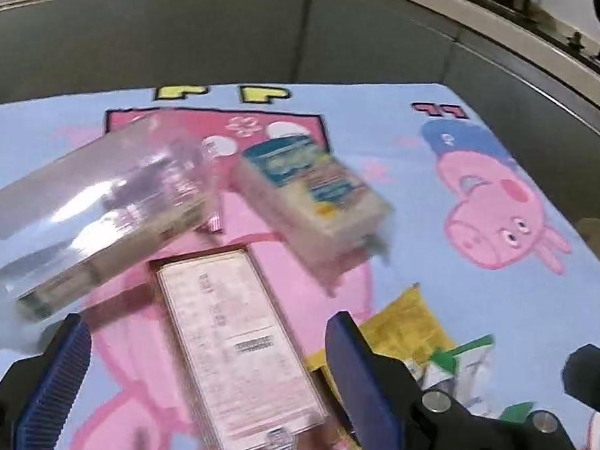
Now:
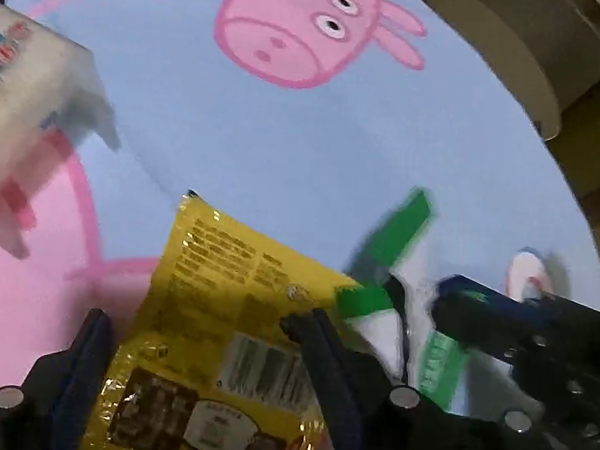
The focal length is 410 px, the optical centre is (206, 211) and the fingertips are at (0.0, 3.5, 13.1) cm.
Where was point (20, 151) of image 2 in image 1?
[348, 247]
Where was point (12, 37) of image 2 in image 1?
[359, 190]
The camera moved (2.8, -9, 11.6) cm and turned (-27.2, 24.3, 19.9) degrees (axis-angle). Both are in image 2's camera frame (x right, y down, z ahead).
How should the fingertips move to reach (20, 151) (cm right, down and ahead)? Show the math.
Same point in image 1: (348, 247)
Lens distortion: large, but it has little effect on this depth
Corrected for the turn = (348, 247) rotated by (27.2, -24.3, -19.9) degrees = (141, 25)
Parallax in y = 25 - 151 = -126 px
Pixels from centre = 25 - 211 = -186 px
Depth = (focal length * move down - pixels from centre * move ahead) / parallax = (410 * (-9) - (-186) * 11.6) / (-126) = (-3690 - (-2157.6)) / (-126) = -1532.4 / (-126) = 12.2 cm
Right of the camera: about -6.0 cm
Down from the camera: about -1.9 cm
From the fingertips = (right, down, depth) - fingertips = (-6.0, -1.9, 12.2) - (0.0, 3.5, 13.1) = (-6.0, -5.4, -0.9) cm
Between the fingers? no
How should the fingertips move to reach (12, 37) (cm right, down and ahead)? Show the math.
Same point in image 1: (359, 190)
Lens distortion: too large to triangulate
Depth: about 11.7 cm
Right of the camera: about -6.5 cm
Down from the camera: about -5.8 cm
From the fingertips = (right, down, depth) - fingertips = (-6.5, -5.8, 11.7) - (0.0, 3.5, 13.1) = (-6.5, -9.3, -1.4) cm
Between the fingers? no
